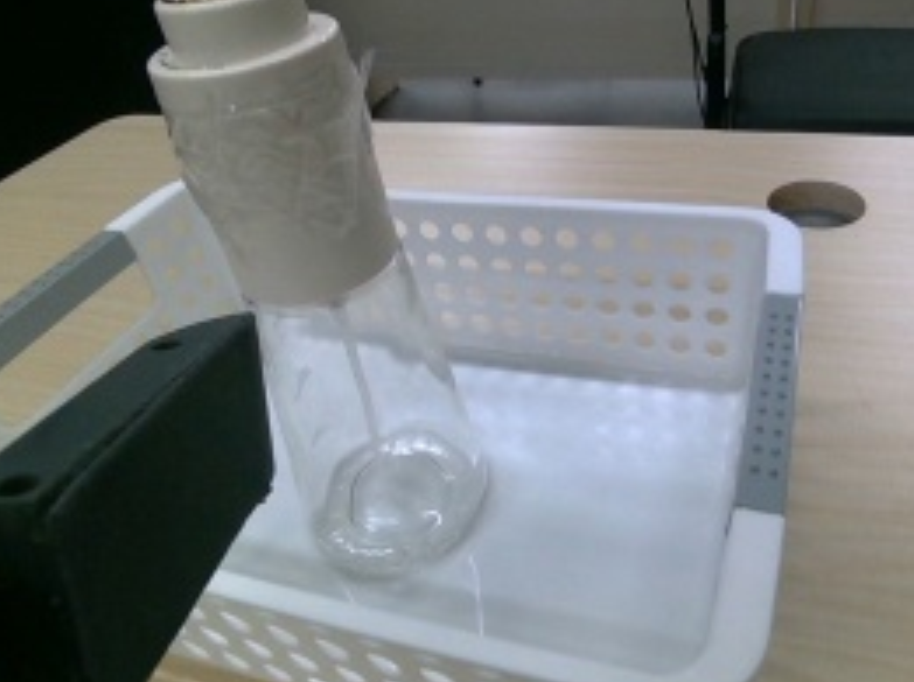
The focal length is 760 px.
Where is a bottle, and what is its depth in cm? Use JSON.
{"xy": [257, 82], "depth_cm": 16.1}
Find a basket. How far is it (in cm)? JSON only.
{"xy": [611, 306], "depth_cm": 29.7}
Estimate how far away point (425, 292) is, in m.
0.320
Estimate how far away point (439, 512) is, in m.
0.240
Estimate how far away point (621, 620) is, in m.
0.225
